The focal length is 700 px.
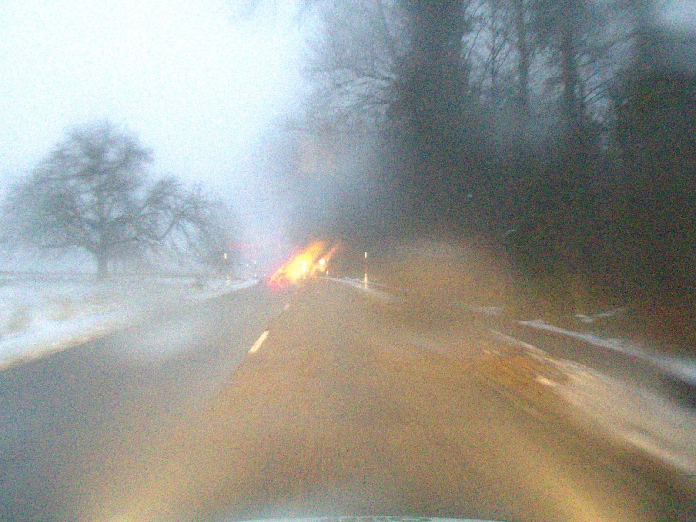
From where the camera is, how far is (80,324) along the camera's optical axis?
1764 cm

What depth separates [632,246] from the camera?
17257 mm

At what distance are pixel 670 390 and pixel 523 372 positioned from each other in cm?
199

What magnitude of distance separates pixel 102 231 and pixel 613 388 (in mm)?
40846

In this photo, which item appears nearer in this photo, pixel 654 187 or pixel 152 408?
pixel 152 408

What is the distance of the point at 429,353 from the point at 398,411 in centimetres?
523

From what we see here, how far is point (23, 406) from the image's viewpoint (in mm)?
7695

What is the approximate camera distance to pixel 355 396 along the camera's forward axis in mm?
8385

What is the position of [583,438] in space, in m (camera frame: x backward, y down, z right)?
(-6.57, 1.57, 2.19)

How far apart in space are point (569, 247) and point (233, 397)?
12.6 m

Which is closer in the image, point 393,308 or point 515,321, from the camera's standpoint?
point 515,321

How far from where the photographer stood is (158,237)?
44685 mm

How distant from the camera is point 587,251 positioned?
22048 millimetres

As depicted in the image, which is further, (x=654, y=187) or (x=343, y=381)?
(x=654, y=187)

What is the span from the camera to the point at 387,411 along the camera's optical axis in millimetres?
7572

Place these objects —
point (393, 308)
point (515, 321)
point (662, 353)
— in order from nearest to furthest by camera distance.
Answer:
point (662, 353)
point (515, 321)
point (393, 308)

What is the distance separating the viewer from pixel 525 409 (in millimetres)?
7657

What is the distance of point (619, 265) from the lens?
18719 mm

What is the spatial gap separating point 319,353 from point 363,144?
17.8 metres

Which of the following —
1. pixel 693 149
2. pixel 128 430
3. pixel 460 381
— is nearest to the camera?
pixel 128 430

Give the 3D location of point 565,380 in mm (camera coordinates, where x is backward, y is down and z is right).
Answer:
(-9168, 1476, 2826)

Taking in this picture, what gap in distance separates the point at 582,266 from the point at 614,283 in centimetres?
284

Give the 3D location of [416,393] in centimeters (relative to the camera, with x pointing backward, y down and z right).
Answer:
(-888, 159, 86)
